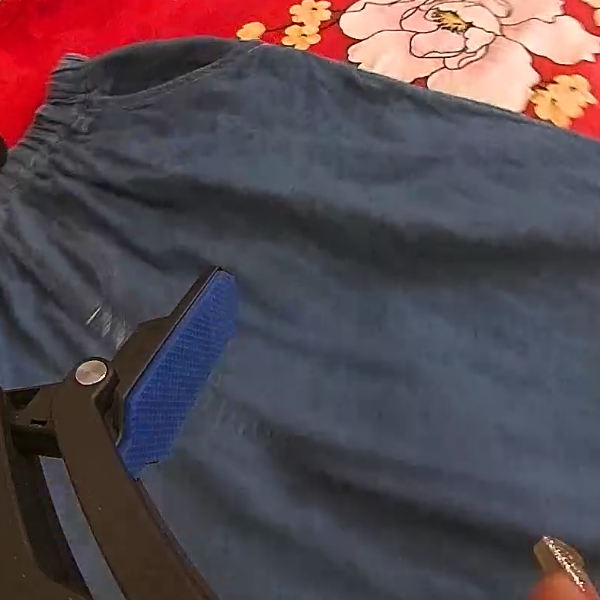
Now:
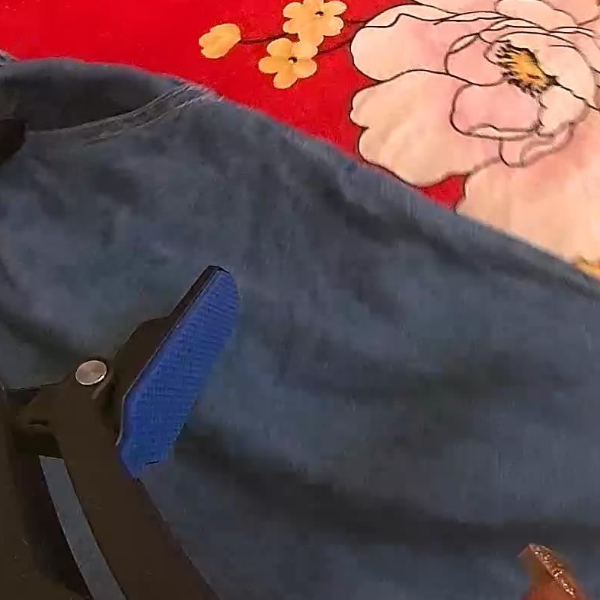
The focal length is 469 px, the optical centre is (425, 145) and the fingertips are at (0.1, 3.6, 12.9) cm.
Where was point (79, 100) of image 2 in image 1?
[169, 63]
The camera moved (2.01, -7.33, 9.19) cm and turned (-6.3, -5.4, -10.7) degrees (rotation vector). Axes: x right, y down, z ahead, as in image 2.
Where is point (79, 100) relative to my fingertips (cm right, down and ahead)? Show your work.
In image 1: (169, 63)
Lens distortion: too large to triangulate
Depth by eye ≈ 12.9 cm
Right of the camera ≈ -12.0 cm
Down from the camera ≈ -1.6 cm
From the fingertips = (right, down, depth) - fingertips = (-12.0, -1.6, 12.9) - (0.1, 3.6, 12.9) = (-12.1, -5.2, 0.0) cm
Between the fingers? no
